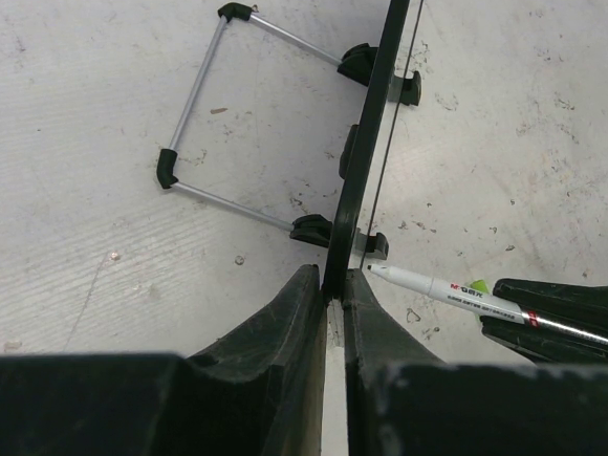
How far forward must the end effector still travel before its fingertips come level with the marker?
1.0 inches
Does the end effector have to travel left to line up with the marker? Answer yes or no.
no
